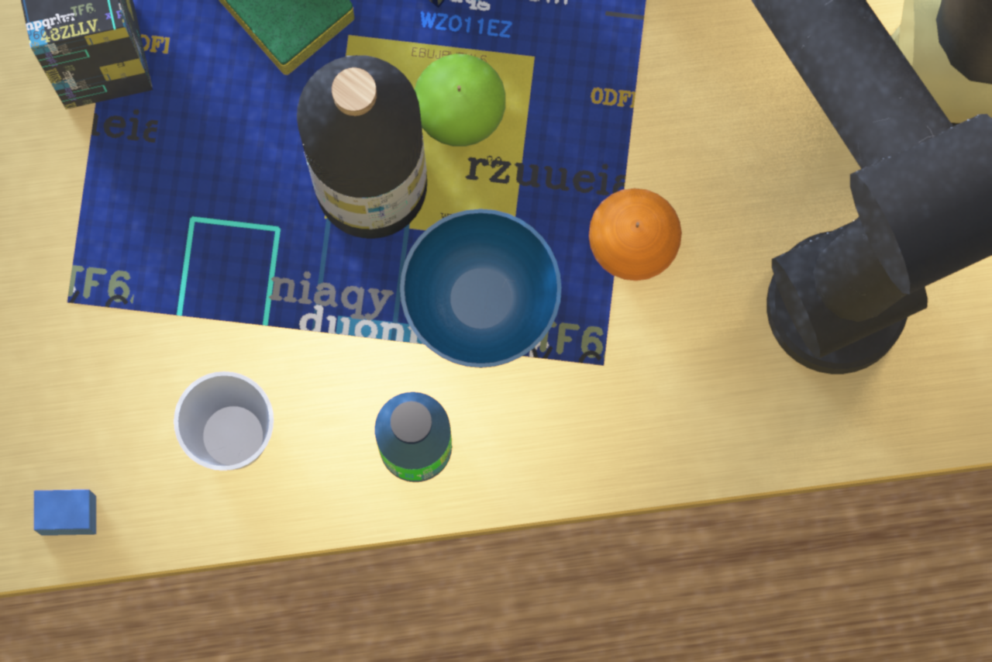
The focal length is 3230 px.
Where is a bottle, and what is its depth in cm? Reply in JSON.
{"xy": [363, 146], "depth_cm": 225.9}
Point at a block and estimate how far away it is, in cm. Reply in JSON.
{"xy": [65, 512], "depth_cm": 243.7}
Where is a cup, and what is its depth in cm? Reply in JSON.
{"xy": [224, 421], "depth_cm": 248.8}
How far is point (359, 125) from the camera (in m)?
2.242
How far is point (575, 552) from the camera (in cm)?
316.4
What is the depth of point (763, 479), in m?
2.485
